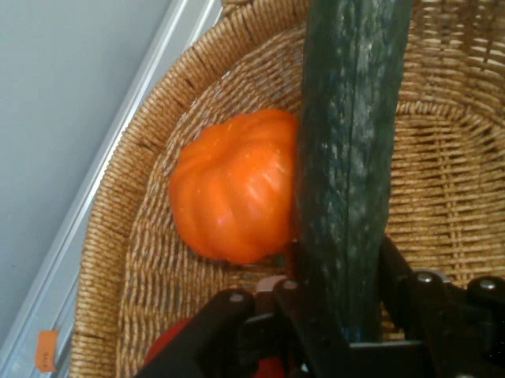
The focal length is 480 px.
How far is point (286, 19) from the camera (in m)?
0.239
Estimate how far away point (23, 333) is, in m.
0.404
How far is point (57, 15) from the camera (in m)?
0.375
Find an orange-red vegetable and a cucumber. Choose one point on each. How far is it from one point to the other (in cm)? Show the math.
Orange-red vegetable: at (230, 188), depth ≈ 20.6 cm
Cucumber: at (357, 38), depth ≈ 15.1 cm
Gap across the image ≈ 6.3 cm
Depth gap = 20.6 − 15.1 = 5.5 cm
Total distance = √(gap across the image² + depth gap²) = √(6.3² + 5.5²) = 8.4 cm
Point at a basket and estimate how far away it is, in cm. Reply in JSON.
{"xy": [143, 283], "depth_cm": 23.8}
